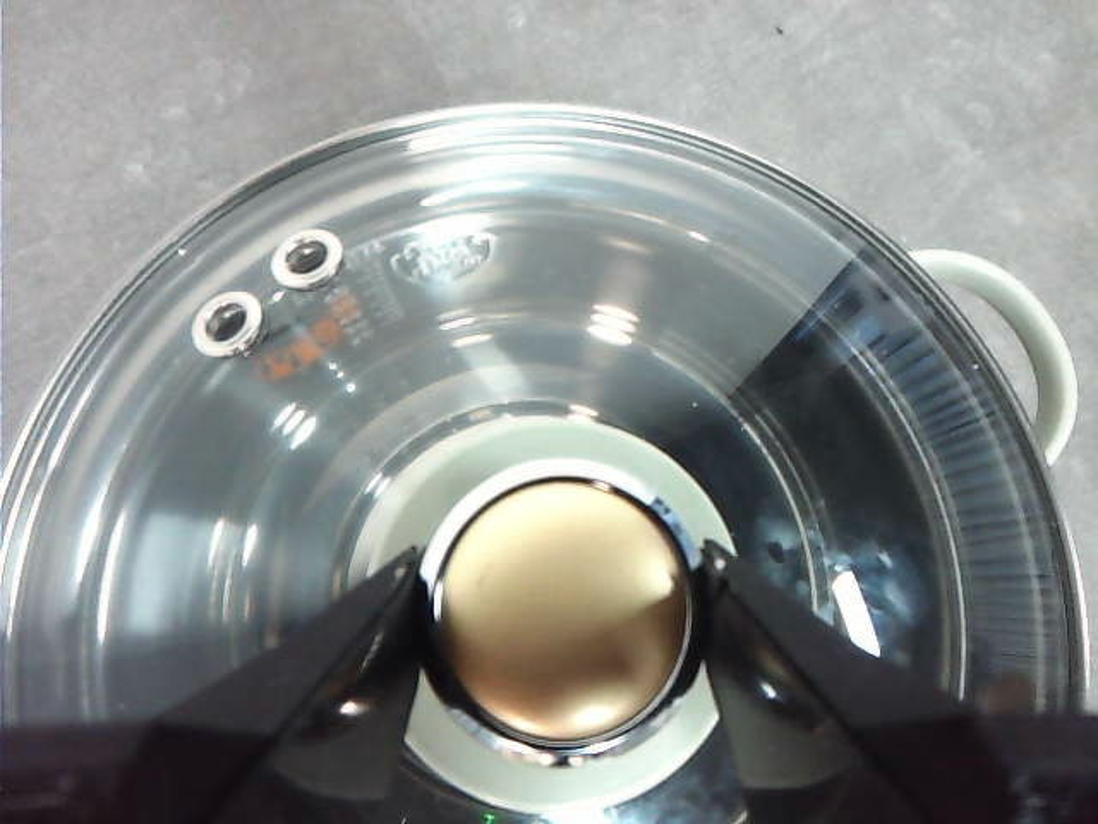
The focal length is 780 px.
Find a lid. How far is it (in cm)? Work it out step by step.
Location: (452, 299)
Opposite edges: (35, 418), (1015, 404)
Apparent size = √((1015 − 35)² + (418 − 404)²) = 980 px
True size ≈ 22.4 cm
Depth = focal length × true size / apparent size = 780 × 22.4 / 980 = 17.8 cm
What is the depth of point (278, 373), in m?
0.19
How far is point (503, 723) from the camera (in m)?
0.12
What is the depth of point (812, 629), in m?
0.11
